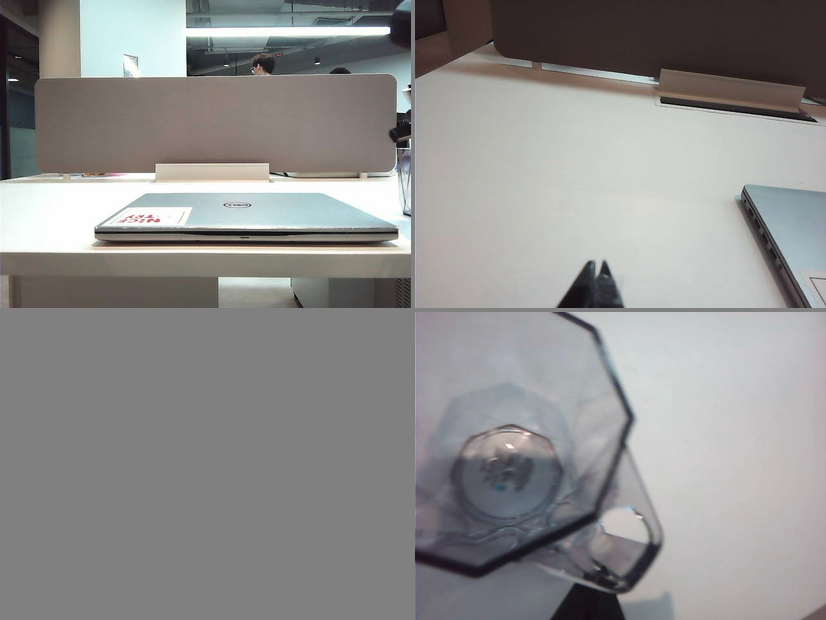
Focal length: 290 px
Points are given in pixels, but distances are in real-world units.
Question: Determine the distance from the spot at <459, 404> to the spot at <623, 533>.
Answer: About 4.9 inches apart.

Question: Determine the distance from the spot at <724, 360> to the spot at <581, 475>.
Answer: About 6.0 inches apart.

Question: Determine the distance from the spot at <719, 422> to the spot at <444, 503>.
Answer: About 7.5 inches apart.

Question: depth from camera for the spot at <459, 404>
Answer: The camera is 6.7 inches from the spot at <459, 404>.

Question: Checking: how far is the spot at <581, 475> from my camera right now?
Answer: Depth: 7.3 inches.

